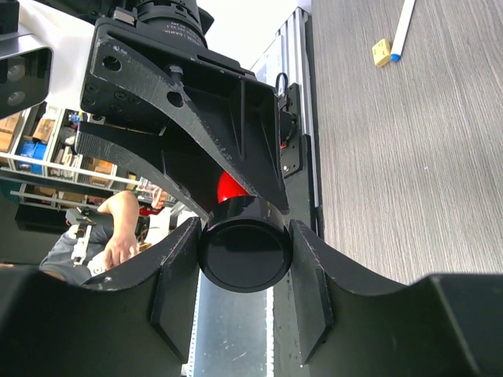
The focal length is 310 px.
Q1. Based on this wrist cam shot, is the blue-tipped white marker at x=405, y=16 left of where the TCP is now?
A1. no

Q2. How far forward must the end effector still travel before its fingertips draw even with the blue-tipped white marker at x=405, y=16?
A2. 37.1 cm

